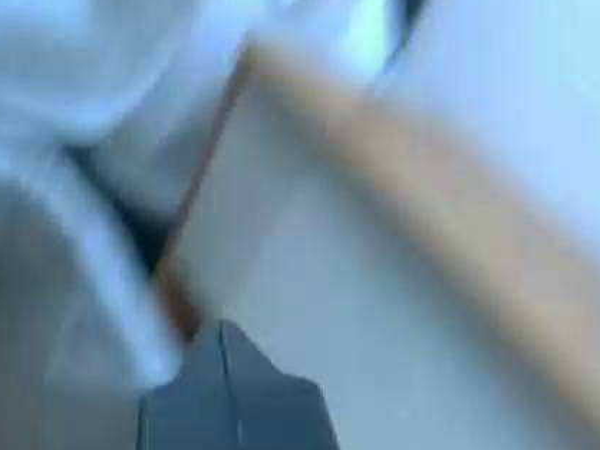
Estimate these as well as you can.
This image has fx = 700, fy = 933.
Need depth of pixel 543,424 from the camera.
41.3 centimetres
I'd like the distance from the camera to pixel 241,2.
64.1 centimetres
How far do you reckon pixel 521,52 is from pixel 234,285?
40.2 centimetres
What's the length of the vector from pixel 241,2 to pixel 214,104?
7.2 centimetres
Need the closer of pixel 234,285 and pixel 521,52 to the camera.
pixel 234,285
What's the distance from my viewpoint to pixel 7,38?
46.0 centimetres
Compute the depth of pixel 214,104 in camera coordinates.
65.3 centimetres
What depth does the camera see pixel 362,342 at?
49.7 centimetres
